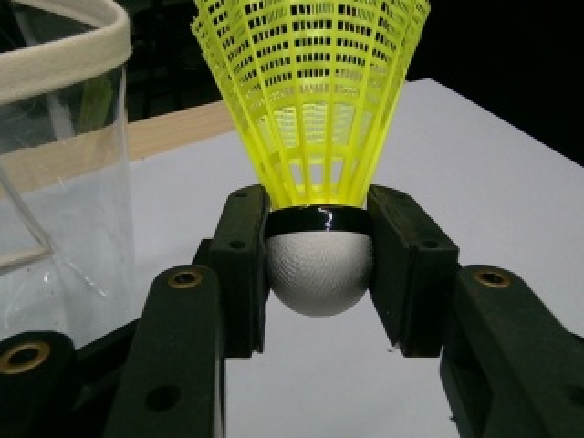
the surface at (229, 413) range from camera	9 inches
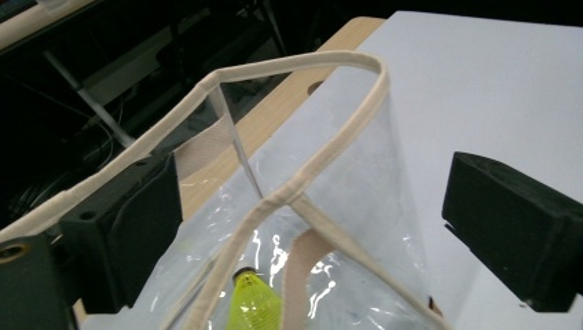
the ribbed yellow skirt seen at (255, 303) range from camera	11 inches
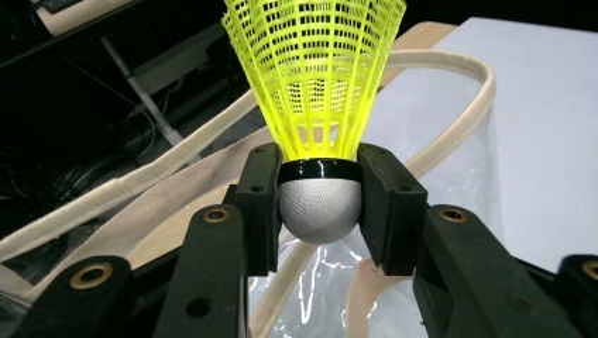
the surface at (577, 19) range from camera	25 inches
